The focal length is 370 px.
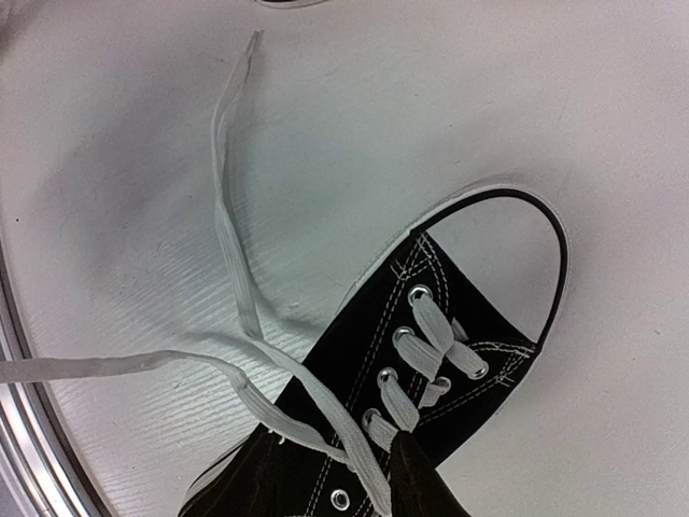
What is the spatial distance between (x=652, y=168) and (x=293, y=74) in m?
0.229

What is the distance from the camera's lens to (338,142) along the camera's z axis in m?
0.185

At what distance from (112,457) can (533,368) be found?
255 millimetres

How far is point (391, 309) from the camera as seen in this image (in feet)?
0.470

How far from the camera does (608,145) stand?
0.173 meters

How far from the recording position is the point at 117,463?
0.183 meters

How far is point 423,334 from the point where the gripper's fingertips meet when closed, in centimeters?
5.5

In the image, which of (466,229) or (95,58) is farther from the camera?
(95,58)

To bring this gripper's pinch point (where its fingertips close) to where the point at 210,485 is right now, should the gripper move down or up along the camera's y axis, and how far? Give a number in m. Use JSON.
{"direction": "down", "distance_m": 0.058}

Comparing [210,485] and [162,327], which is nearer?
[210,485]

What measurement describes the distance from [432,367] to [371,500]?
5.4 centimetres

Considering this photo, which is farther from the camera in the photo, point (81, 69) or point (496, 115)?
point (81, 69)

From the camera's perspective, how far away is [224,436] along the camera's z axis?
179 millimetres

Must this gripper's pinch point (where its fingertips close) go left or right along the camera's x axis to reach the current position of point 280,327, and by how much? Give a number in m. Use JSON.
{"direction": "left", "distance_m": 0.030}

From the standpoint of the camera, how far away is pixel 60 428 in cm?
18.8

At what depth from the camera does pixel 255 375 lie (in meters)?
0.180

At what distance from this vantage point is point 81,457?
0.608ft

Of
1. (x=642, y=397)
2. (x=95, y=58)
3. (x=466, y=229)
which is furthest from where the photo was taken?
(x=95, y=58)

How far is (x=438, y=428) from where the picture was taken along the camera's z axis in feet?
0.473

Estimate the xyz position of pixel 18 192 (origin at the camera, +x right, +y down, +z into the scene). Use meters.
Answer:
(-0.235, -0.049, 0.201)

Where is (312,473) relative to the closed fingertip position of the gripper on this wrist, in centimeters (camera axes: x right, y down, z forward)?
(-1.2, 3.6, 4.0)

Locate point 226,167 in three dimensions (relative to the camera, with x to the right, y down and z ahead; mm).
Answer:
(-59, -49, 188)

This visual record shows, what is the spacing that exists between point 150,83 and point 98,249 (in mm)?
108

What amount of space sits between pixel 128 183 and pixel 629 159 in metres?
0.302

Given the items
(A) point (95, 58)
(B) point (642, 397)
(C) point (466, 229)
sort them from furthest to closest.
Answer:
1. (A) point (95, 58)
2. (B) point (642, 397)
3. (C) point (466, 229)

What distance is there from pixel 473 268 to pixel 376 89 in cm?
11.1

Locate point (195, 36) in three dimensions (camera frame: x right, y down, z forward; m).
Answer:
(-0.090, -0.142, 0.196)
